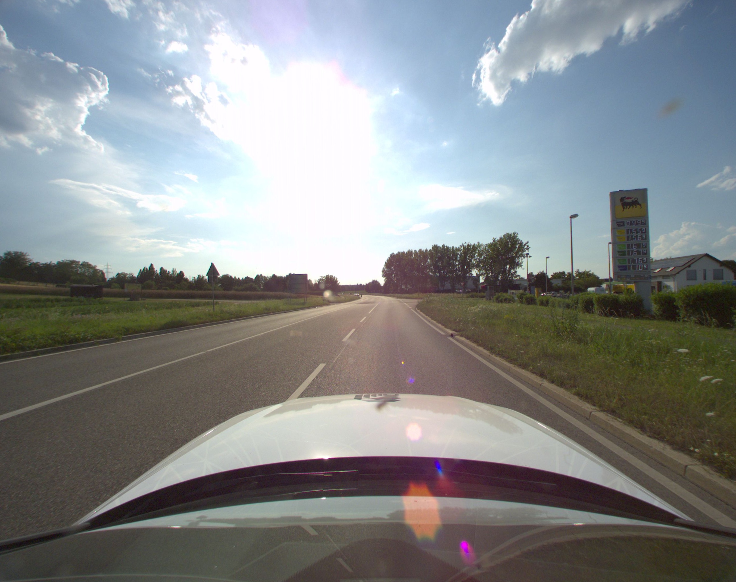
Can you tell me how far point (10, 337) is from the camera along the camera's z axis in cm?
703

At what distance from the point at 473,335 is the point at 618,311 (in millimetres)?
11741

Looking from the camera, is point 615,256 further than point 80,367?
Yes

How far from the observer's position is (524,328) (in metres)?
9.05

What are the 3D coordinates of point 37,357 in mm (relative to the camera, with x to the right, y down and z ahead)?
(-8285, 1672, 6805)

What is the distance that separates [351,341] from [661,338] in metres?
7.32

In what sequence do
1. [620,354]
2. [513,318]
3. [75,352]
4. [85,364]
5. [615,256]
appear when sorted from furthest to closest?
[615,256], [513,318], [75,352], [85,364], [620,354]

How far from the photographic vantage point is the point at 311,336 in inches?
390

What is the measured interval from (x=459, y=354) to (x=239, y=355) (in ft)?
18.0

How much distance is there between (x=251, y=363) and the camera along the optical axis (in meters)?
6.05

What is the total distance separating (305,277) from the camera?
122 feet

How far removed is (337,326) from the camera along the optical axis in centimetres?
1272

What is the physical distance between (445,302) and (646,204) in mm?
12460

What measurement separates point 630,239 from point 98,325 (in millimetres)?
24263

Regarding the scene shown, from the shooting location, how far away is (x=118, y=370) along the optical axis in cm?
563

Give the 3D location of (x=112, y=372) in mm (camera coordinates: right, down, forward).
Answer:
(-5114, 1614, 5394)

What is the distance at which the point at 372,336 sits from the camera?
985 cm

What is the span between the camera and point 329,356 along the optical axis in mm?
6682

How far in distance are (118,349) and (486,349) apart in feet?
32.6

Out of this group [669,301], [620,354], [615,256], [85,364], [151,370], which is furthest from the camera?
[615,256]

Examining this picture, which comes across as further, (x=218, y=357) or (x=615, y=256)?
(x=615, y=256)

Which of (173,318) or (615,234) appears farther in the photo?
(615,234)

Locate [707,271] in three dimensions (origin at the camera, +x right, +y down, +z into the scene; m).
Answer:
(72.66, -3.83, 59.82)
